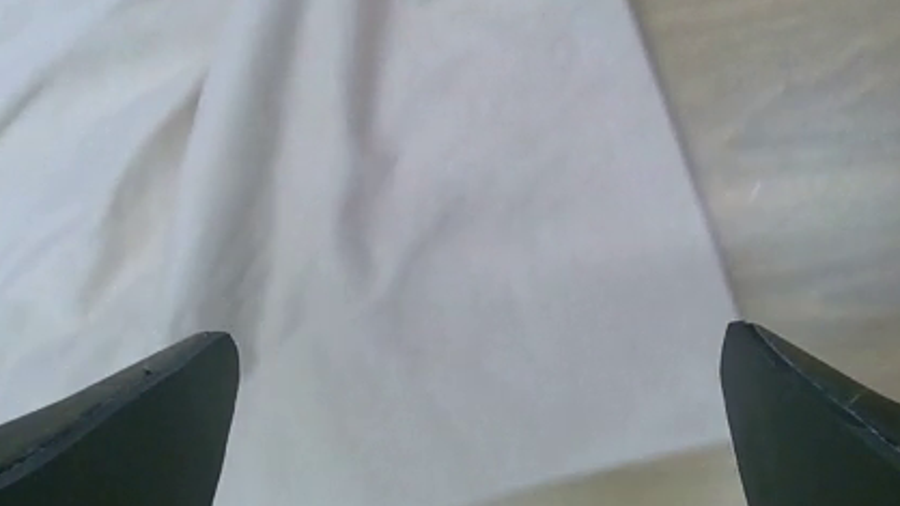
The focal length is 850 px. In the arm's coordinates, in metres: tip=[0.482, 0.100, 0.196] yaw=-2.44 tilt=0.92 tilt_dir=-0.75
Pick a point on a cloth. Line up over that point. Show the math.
Cloth: at (332, 110)
Going straight down, the gripper lands at: (567, 305)
Offset right in the image: about -0.087 m
Offset up in the image: about 0.075 m
Image right, in the arm's axes = (cos(yaw), sin(yaw)) = (cos(-2.44), sin(-2.44)) = (-0.764, -0.645)
Image up, in the arm's axes = (-sin(yaw), cos(yaw)) = (0.645, -0.764)
Move = offset right * image right + offset up * image up = -0.087 * (-0.764, -0.645) + 0.075 * (0.645, -0.764) = (0.115, -0.001) m
Target = tip + move = (0.482, 0.100) + (0.115, -0.001) = (0.597, 0.099) m
Length of the move = sqrt(0.115^2 + (-0.001)^2) = 0.115 m
Already lined up (within 0.02 m)? 0.115 >= 0.02, so no
